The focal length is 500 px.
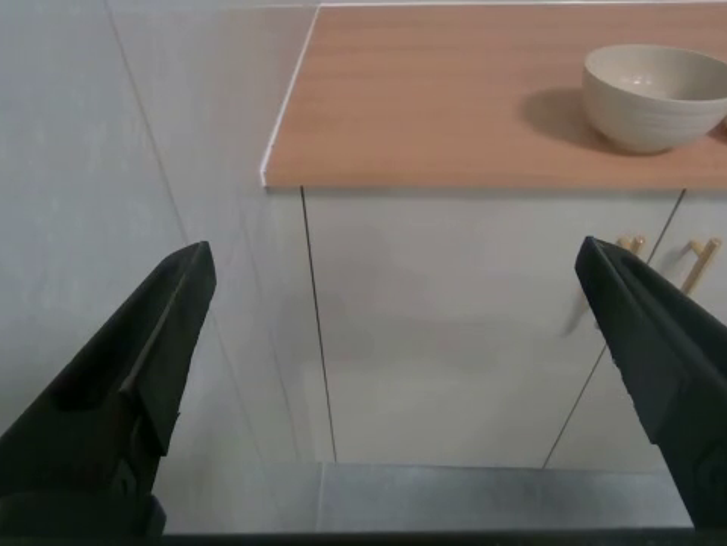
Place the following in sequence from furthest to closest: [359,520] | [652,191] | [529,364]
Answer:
[359,520]
[529,364]
[652,191]

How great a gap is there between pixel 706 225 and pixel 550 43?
391mm

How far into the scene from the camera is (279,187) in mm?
467

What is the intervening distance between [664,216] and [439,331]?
251 mm

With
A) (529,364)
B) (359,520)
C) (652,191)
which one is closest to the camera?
(652,191)

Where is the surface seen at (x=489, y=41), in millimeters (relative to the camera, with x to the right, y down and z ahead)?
(182, -333, 710)

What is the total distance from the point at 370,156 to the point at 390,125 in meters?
0.06

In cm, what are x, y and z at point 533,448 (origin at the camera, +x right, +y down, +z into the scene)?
(26.2, 26.9, 74.9)

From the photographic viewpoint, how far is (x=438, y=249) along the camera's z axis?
482mm

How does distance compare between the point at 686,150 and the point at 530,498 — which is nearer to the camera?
the point at 686,150

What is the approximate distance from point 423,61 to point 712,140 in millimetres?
342

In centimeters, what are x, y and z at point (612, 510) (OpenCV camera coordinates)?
(48.7, 46.4, 94.8)

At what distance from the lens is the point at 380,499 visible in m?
0.97

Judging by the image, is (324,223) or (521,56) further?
(521,56)

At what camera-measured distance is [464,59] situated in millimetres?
650

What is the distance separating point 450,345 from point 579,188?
0.780 ft

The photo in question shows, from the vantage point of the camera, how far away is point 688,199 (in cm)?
43.2

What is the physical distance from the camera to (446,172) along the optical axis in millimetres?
428

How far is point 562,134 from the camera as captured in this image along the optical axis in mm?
480

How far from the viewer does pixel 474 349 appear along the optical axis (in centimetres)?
58.7

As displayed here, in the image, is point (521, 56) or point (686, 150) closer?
point (686, 150)

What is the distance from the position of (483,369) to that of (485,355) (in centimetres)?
2.8

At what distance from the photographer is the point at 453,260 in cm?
49.1
